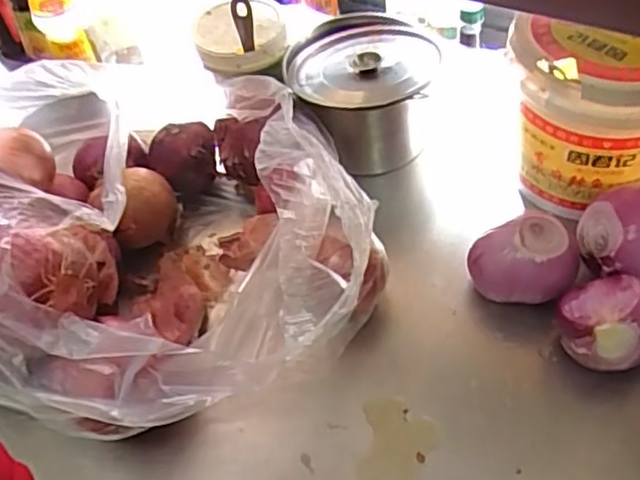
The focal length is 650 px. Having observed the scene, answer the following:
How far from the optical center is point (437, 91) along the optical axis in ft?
2.369

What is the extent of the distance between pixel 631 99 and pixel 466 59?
0.589 ft

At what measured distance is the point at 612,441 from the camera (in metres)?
0.534

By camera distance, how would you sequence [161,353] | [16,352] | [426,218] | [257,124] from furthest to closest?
[426,218]
[257,124]
[16,352]
[161,353]

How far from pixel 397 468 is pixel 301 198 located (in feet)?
0.774

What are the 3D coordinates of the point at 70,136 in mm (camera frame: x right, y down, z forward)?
(-254, -107, 694)

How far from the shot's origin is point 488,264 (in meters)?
0.600

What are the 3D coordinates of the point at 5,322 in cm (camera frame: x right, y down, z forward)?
(-23.0, 6.0, 50.6)

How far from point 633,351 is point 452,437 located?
0.167m

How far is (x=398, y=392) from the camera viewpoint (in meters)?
0.578

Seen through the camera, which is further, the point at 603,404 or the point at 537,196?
the point at 537,196

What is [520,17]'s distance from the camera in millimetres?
589

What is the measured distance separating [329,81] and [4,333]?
394 mm

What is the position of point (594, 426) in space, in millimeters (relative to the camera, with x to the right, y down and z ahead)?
(235, 160, 544)

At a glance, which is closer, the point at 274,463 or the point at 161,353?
the point at 161,353

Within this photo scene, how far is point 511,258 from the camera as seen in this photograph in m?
0.582

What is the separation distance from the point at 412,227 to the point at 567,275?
21.0cm

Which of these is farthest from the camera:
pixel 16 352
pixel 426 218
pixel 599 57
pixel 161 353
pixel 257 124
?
pixel 426 218

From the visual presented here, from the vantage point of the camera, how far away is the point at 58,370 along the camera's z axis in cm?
50.1

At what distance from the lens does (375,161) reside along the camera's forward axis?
0.724m

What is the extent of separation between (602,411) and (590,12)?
1.095 ft

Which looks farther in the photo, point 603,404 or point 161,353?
point 603,404

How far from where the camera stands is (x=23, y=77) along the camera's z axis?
0.586 m
